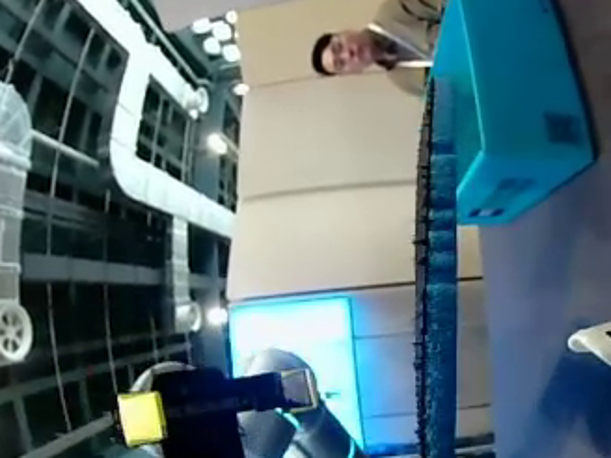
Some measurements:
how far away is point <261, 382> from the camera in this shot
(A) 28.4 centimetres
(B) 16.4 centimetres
(A)
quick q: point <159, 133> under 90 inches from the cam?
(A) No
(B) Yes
(A)
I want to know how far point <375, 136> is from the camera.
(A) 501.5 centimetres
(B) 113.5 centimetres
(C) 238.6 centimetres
(C)
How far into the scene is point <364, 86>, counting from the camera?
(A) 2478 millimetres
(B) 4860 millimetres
(A)
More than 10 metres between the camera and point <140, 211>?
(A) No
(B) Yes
(A)
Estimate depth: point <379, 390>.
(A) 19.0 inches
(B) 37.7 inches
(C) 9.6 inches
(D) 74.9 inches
(D)
